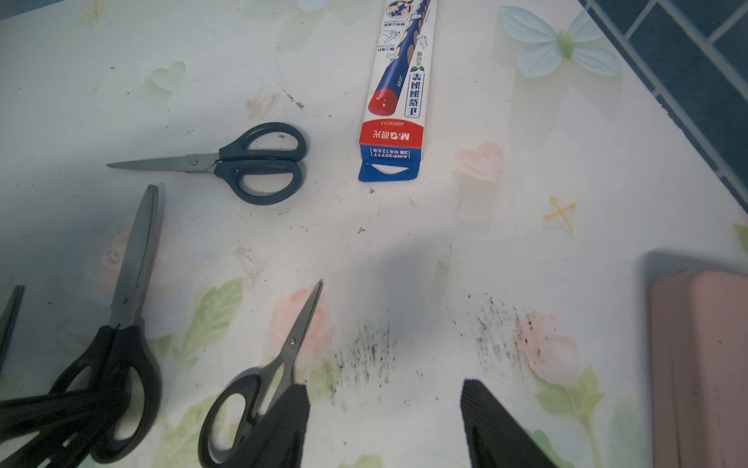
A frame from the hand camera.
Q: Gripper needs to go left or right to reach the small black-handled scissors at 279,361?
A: Left.
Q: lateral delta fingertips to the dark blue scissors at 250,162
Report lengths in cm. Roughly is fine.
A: Left 10 cm.
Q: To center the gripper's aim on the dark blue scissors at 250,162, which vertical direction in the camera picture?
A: Up.
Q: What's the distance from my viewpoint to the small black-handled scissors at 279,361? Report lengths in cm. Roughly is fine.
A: 17 cm.
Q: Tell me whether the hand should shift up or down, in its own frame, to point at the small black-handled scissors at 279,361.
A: Down.
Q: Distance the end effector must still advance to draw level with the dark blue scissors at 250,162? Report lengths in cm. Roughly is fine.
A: 15 cm.
